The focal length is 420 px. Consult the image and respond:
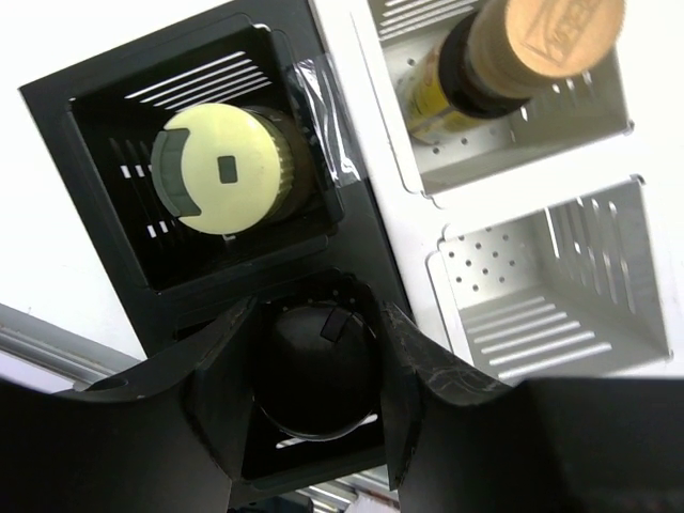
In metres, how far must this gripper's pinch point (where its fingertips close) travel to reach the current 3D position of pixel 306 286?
0.015

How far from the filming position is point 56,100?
149mm

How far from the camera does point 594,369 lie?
173 mm

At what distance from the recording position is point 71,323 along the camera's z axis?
308 millimetres

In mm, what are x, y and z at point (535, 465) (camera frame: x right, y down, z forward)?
(19, 19, 39)

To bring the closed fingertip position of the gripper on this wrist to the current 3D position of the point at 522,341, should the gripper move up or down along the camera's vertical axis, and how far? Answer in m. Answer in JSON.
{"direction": "down", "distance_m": 0.024}

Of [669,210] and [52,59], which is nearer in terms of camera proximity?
[669,210]

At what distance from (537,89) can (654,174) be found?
72mm

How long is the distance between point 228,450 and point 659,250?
0.166 meters

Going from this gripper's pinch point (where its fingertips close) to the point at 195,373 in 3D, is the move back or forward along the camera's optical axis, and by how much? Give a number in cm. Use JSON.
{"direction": "back", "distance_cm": 6.7}

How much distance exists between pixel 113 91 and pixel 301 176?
3.04 inches

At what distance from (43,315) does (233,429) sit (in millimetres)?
275

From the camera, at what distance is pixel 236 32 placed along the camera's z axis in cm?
14.5

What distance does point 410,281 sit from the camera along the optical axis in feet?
0.528

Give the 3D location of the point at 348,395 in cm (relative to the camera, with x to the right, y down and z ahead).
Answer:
(0.5, 4.1, 12.9)

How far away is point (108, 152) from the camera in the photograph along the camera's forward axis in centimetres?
16.3

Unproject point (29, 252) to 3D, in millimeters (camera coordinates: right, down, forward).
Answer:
(-217, -6, 296)

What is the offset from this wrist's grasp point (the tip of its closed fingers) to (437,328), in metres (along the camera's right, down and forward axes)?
(0.046, 0.010, 0.016)

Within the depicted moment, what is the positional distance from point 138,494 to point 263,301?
103 mm

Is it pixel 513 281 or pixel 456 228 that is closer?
pixel 456 228

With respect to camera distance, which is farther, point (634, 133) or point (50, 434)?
point (634, 133)

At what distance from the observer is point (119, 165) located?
16.7 cm

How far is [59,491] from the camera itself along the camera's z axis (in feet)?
0.153

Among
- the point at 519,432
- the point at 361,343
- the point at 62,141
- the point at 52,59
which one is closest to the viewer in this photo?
the point at 519,432

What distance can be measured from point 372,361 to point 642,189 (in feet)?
0.384

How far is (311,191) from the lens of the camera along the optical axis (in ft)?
0.575

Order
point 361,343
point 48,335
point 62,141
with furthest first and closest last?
point 48,335 → point 62,141 → point 361,343
